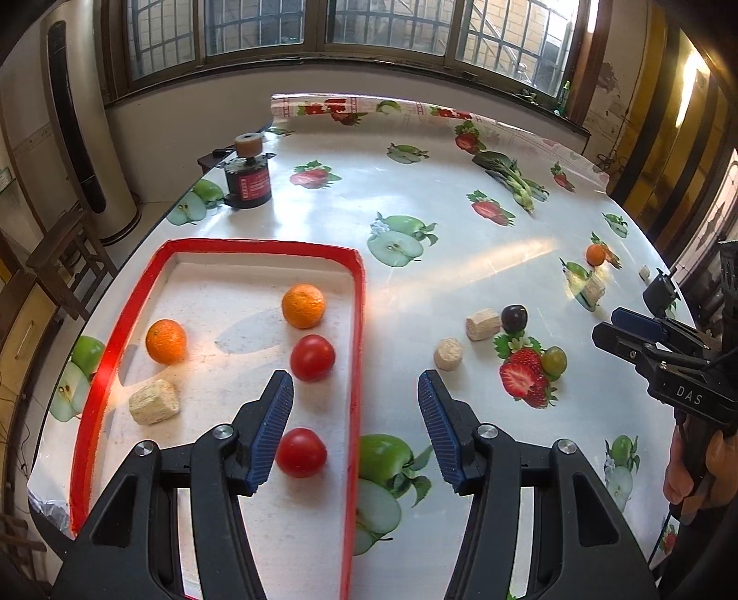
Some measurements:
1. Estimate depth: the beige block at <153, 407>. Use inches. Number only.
6.0
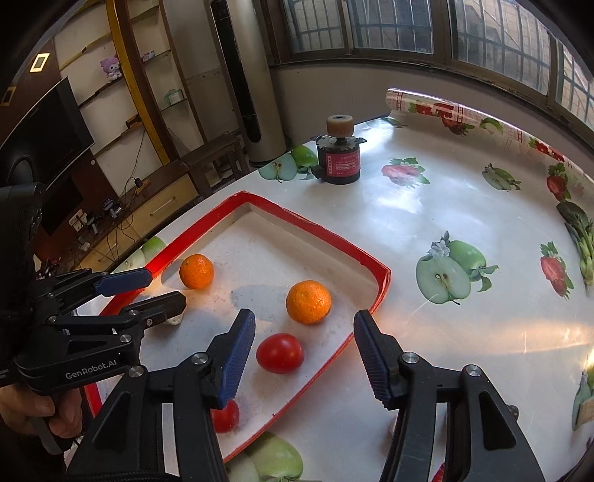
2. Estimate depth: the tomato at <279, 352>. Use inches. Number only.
5.7
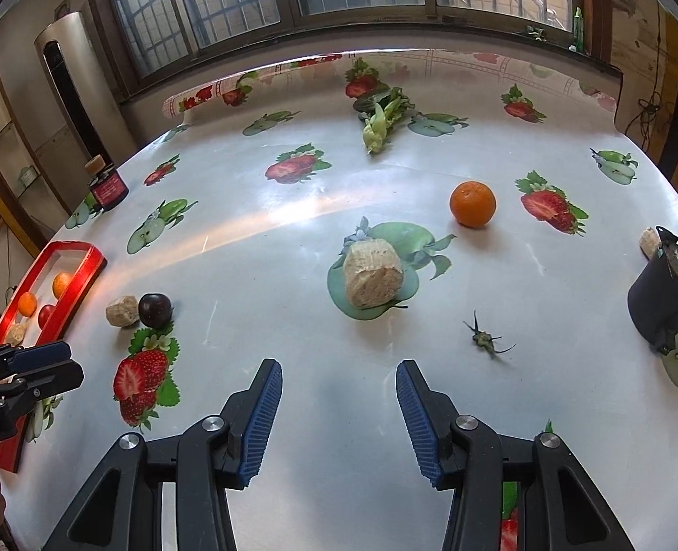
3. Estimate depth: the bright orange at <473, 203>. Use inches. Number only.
7.7
